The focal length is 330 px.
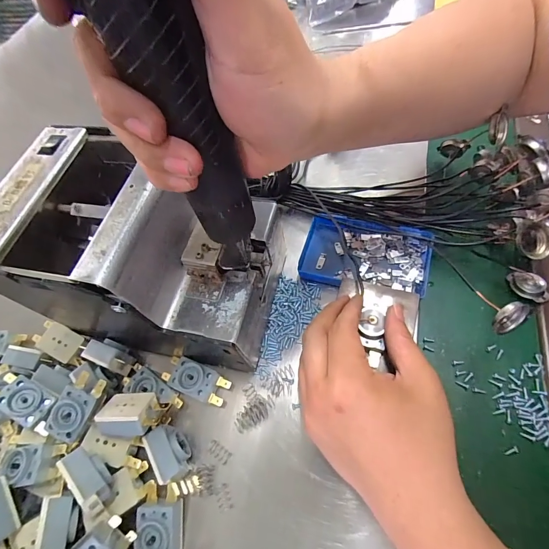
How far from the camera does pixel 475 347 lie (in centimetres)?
28.6

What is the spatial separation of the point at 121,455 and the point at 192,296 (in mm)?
136

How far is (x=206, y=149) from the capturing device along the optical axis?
146mm

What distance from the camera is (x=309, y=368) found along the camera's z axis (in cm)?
21.8

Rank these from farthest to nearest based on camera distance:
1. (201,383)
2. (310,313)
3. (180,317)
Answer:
(310,313)
(201,383)
(180,317)

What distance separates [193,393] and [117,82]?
21.9 cm

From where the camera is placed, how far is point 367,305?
0.884ft

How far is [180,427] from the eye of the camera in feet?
0.897

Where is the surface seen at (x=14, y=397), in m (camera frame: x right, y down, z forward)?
(-0.201, 0.095, 0.254)

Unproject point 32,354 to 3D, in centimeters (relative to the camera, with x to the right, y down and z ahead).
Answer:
(-21.8, 7.2, 29.6)

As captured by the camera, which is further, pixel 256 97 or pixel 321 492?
pixel 321 492

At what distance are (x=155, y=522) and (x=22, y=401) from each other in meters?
0.139

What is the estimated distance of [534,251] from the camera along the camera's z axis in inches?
9.82

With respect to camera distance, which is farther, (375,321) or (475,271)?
(475,271)

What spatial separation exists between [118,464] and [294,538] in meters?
0.137

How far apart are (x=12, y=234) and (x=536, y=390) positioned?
39.8 centimetres

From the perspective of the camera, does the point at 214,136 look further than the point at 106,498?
No

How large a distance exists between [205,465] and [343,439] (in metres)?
0.116

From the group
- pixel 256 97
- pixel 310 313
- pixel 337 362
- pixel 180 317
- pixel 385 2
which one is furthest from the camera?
pixel 385 2

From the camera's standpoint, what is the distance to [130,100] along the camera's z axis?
0.121 metres

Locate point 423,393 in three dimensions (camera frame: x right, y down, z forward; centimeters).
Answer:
(9.3, 7.4, 20.4)

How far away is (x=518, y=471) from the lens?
242 mm

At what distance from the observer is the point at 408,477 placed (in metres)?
0.184
